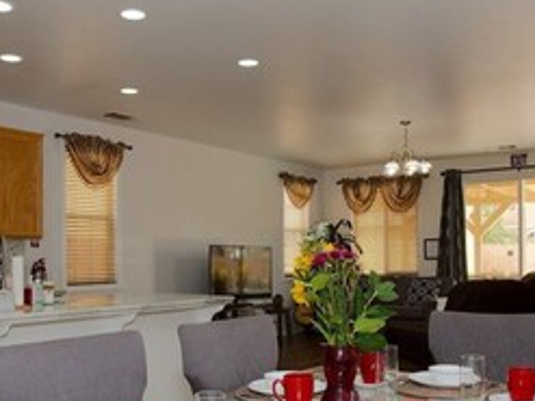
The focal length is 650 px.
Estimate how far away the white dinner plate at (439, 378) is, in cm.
196.4
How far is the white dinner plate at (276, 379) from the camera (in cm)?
193.9
